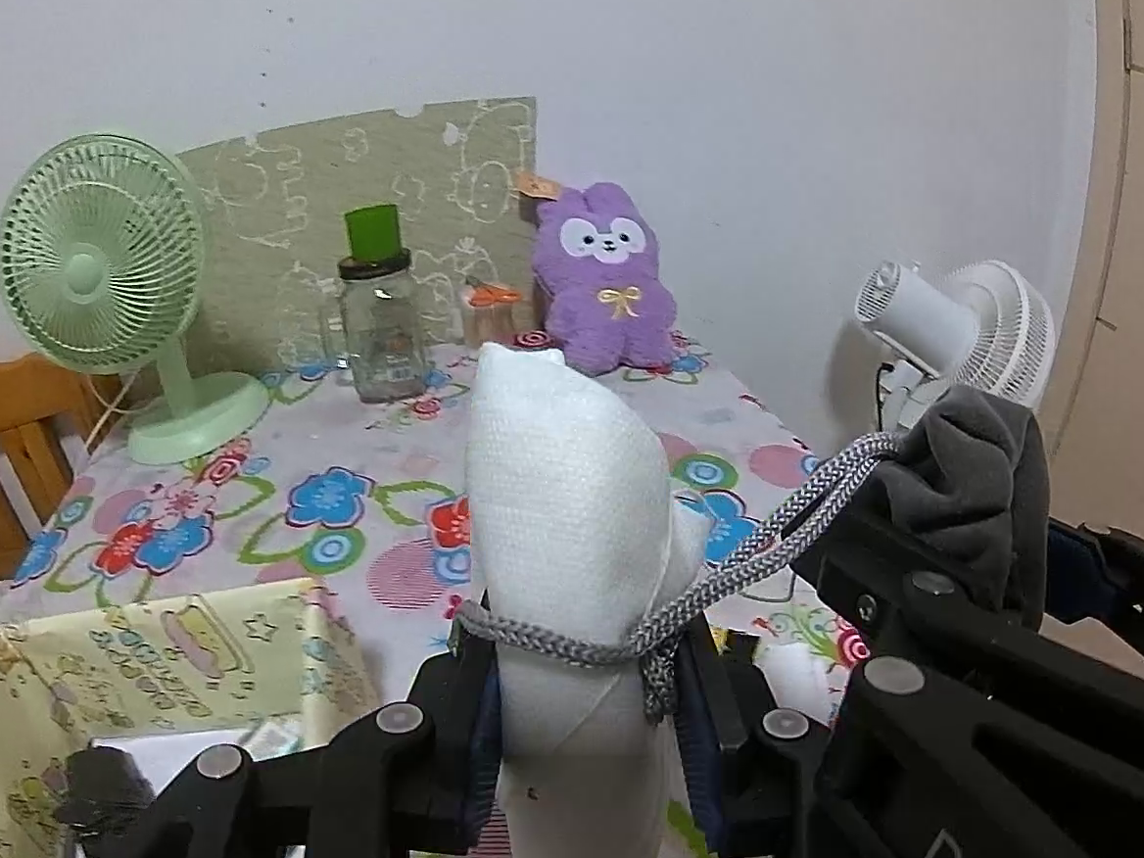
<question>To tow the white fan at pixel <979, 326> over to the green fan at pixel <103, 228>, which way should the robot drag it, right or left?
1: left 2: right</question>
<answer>1: left</answer>
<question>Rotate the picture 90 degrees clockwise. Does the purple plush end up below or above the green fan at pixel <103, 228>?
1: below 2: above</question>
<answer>1: below</answer>
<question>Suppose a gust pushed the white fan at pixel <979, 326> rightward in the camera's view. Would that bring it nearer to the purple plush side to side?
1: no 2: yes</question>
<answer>1: no</answer>
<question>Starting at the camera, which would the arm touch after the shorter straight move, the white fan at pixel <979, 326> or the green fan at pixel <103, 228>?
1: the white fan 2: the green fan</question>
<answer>2: the green fan</answer>
